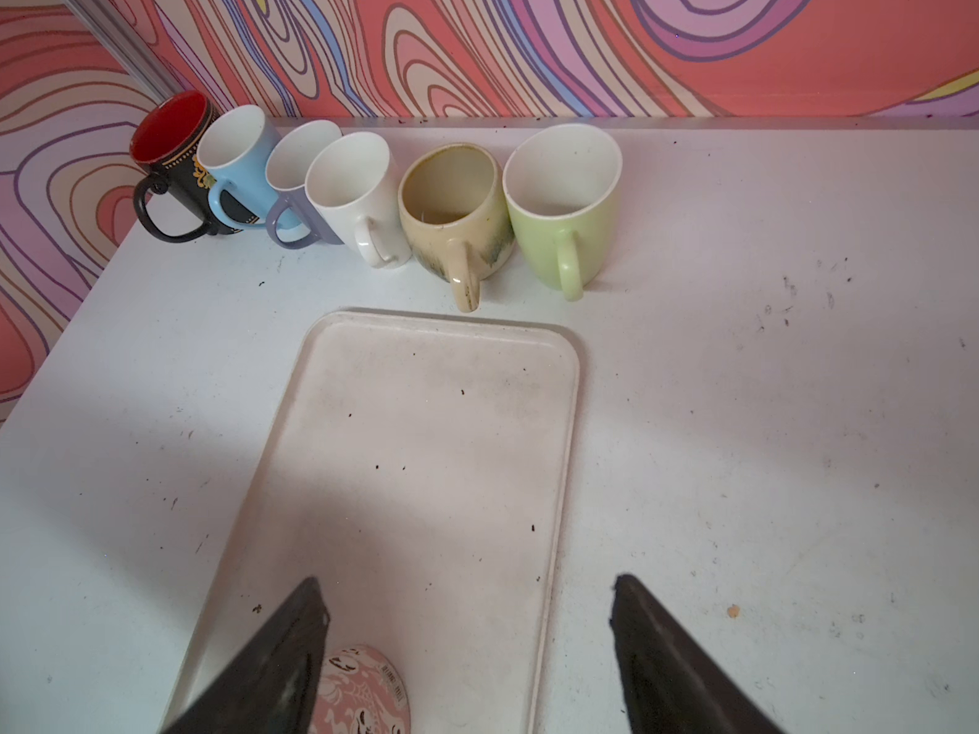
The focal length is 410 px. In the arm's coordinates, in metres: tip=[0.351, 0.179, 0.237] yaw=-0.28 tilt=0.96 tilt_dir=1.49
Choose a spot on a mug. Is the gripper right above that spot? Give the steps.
Mug: at (365, 689)
Where the gripper would land: (544, 588)
Gap right in the image: about -0.109 m
Gap up in the image: about -0.050 m
Image right, in the arm's axes = (cos(yaw), sin(yaw)) = (cos(-0.28), sin(-0.28)) = (0.961, -0.276)
Image up, in the arm's axes = (-sin(yaw), cos(yaw)) = (0.276, 0.961)
Move = gap right * image right + gap up * image up = -0.109 * (0.961, -0.276) + (-0.050) * (0.276, 0.961) = (-0.119, -0.018) m
New position = tip + move = (0.351, 0.179) + (-0.119, -0.018) = (0.232, 0.161) m
Length of the move = sqrt((-0.119)^2 + (-0.018)^2) = 0.120 m
Lined up (within 0.02 m)? 0.120 >= 0.02, so no
